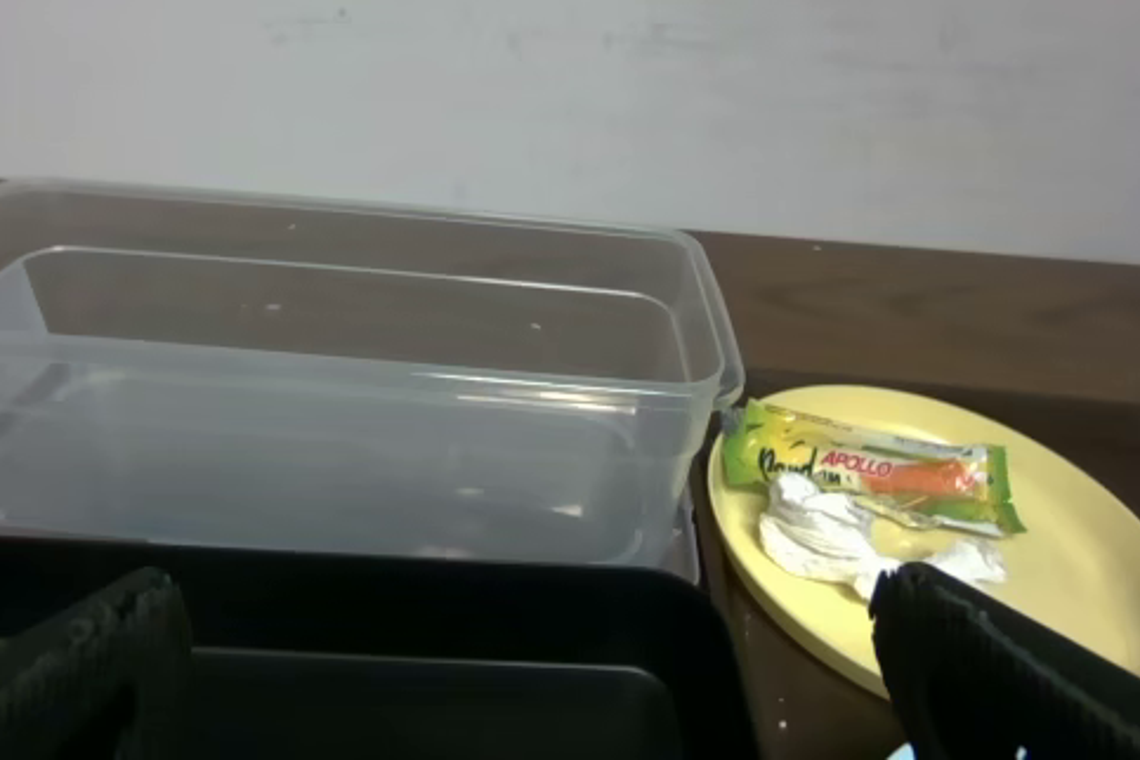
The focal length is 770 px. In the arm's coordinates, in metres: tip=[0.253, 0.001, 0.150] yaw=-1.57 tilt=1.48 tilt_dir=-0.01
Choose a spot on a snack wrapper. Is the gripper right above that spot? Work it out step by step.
Snack wrapper: pixel (933, 485)
Going straight down, the gripper lands: below the picture
Offset right in the picture ≈ 0.198 m
Offset up in the picture ≈ 0.197 m
Picture right, in the arm's axes = (cos(yaw), sin(yaw)) = (cos(-1.57), sin(-1.57)) = (0.001, -1.000)
Picture up, in the arm's axes = (-sin(yaw), cos(yaw)) = (1.000, 0.001)
Move = offset right × picture right + offset up × picture up = 0.198 × (0.001, -1.000) + 0.197 × (1.000, 0.001) = (0.197, -0.198) m
New position = tip + move = (0.253, 0.001) + (0.197, -0.198) = (0.450, -0.197) m
Length of the move = √(0.197² + (-0.198)²) = 0.279 m
Lined up (within 0.02 m)? 0.279 ≥ 0.02, so no
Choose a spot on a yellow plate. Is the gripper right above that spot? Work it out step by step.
Yellow plate: pixel (1096, 584)
Going straight down, the gripper lands: below the picture
Offset right in the picture ≈ 0.250 m
Offset up in the picture ≈ 0.151 m
Picture right, in the arm's axes = (cos(yaw), sin(yaw)) = (cos(-1.57), sin(-1.57)) = (0.001, -1.000)
Picture up, in the arm's axes = (-sin(yaw), cos(yaw)) = (1.000, 0.001)
Move = offset right × picture right + offset up × picture up = 0.250 × (0.001, -1.000) + 0.151 × (1.000, 0.001) = (0.151, -0.250) m
New position = tip + move = (0.253, 0.001) + (0.151, -0.250) = (0.404, -0.249) m
Length of the move = √(0.151² + (-0.250)²) = 0.292 m
Lined up (within 0.02 m)? 0.292 ≥ 0.02, so no
